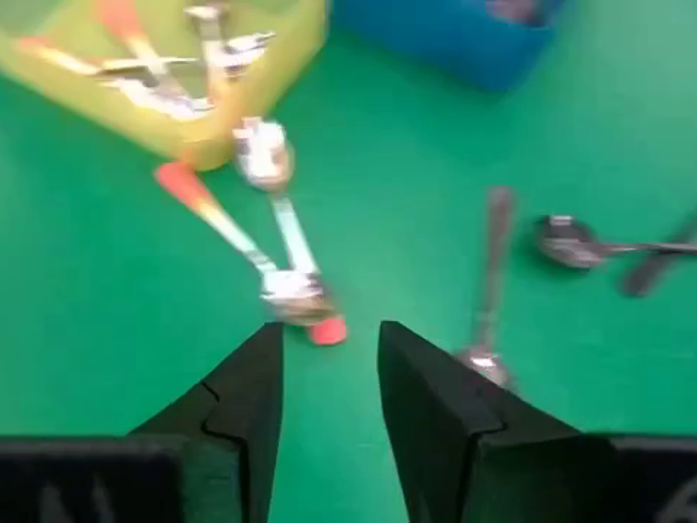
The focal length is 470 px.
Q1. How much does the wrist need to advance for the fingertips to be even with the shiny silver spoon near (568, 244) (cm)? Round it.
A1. 18

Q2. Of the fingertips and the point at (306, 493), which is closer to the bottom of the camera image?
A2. the point at (306, 493)

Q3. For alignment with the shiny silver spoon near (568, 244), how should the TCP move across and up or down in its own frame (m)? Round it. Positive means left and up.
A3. (-0.17, -0.04)

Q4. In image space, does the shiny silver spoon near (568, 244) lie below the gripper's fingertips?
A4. no

